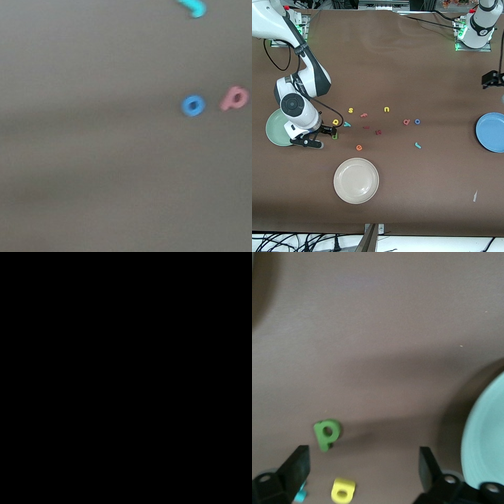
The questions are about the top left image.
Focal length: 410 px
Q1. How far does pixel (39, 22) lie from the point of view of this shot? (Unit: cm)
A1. Around 47.5 centimeters

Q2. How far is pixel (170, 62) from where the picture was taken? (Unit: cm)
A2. Around 51.9 centimeters

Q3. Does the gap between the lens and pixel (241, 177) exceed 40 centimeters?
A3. Yes

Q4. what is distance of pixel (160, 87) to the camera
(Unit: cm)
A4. Around 52.4 centimeters

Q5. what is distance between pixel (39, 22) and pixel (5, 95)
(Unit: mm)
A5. Around 94 millimeters

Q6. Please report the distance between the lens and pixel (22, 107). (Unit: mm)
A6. Around 493 millimeters

